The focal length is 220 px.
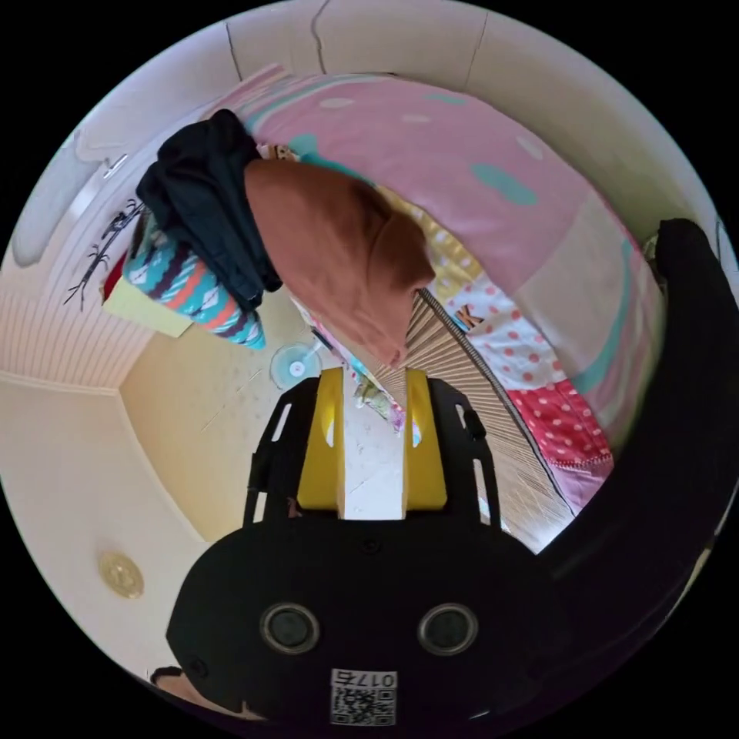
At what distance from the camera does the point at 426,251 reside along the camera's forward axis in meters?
0.163

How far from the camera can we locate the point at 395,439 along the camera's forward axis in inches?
63.72

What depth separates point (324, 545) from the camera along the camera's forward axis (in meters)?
0.044

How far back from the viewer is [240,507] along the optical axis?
151.3cm

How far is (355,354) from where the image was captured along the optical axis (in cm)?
92.9

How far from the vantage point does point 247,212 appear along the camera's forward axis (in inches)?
10.05

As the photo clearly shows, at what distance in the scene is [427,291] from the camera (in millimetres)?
211

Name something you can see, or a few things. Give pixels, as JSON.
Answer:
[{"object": "black garment", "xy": [208, 200]}, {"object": "striped cloth", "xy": [192, 296]}, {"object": "pink bedding", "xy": [462, 169]}, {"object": "brown pants", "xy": [339, 254]}]
